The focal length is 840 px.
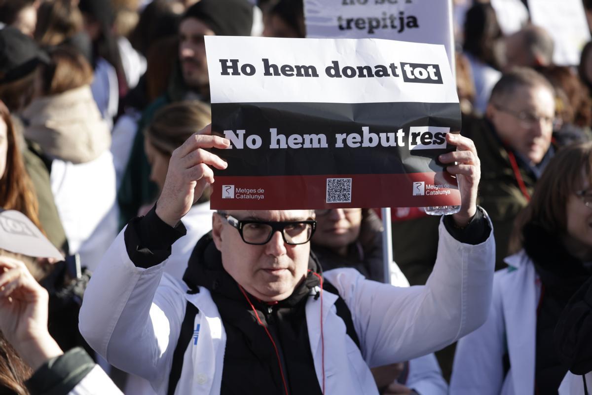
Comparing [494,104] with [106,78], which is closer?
[494,104]

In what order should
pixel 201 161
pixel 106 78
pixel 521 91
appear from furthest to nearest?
pixel 106 78, pixel 521 91, pixel 201 161

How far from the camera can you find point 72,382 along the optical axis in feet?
6.25

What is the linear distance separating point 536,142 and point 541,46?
89.8 inches

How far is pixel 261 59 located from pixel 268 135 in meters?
0.24

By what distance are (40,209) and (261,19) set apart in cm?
456

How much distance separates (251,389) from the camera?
2727 mm

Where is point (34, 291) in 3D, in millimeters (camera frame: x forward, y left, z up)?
(2418, 758, -271)

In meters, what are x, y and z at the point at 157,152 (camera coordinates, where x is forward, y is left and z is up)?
(4.21, 0.70, 0.23)

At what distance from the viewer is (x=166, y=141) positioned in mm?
4152

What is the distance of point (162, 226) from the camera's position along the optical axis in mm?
2484

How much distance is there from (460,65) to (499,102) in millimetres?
1446

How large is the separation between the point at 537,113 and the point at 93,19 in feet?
14.8

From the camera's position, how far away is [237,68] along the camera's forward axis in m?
2.53

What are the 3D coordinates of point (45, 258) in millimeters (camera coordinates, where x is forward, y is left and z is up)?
(3393, 1019, -249)

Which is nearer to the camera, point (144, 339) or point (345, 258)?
point (144, 339)

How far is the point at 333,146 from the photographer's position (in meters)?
2.58

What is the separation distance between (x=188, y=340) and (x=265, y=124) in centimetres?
79

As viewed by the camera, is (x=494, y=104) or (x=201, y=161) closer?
(x=201, y=161)

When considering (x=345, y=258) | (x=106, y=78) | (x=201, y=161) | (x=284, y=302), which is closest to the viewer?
(x=201, y=161)

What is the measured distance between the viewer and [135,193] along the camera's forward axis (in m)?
5.56

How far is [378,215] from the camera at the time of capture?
14.3 feet

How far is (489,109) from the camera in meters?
5.00
